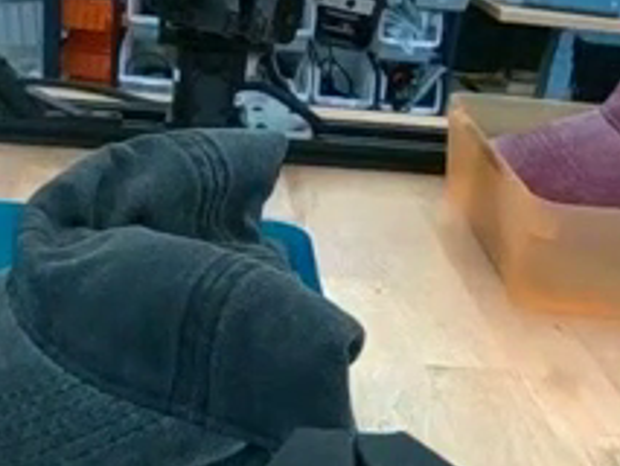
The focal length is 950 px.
- I'm trying to figure out if point 80,147 or point 507,45 is closer to the camera. Which?
= point 80,147
- How far is point 240,155 located from point 257,173 (millimeters)? Number only.
= 10
- What's the camera depth reading for point 211,4 (millimeters)? Number only.
= 527
- Tell which is farther away: point 603,350 or point 240,155.
= point 603,350
